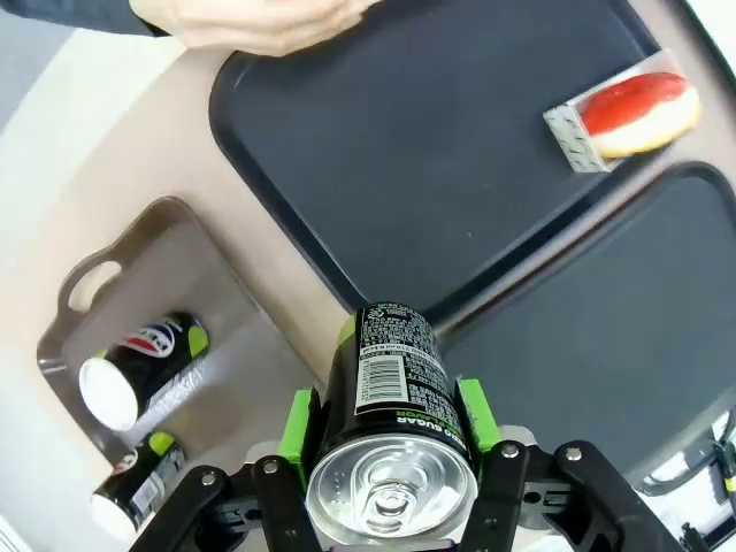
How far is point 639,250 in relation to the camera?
0.965 ft

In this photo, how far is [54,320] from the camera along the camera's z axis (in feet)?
1.12

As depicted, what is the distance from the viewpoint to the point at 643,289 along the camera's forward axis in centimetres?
30.1

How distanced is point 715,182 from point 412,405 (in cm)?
35.9

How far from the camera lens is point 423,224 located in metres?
0.31

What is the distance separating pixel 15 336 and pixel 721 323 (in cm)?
78.6

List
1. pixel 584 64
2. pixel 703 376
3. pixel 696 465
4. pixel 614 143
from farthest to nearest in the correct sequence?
pixel 696 465, pixel 703 376, pixel 584 64, pixel 614 143

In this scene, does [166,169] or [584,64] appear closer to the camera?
[584,64]

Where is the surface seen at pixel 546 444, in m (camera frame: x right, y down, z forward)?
(0.166, 0.151, 0.343)

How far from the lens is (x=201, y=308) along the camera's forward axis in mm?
338

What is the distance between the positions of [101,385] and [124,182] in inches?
7.31

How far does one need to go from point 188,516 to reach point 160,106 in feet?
1.08

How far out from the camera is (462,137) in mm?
289

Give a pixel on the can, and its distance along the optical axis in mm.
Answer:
(391, 392), 115 mm

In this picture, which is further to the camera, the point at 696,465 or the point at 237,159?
the point at 696,465

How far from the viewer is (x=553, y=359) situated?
32.3 centimetres

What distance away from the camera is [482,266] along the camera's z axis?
1.018 ft

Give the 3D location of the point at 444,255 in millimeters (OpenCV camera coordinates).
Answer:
(58, -20, 311)
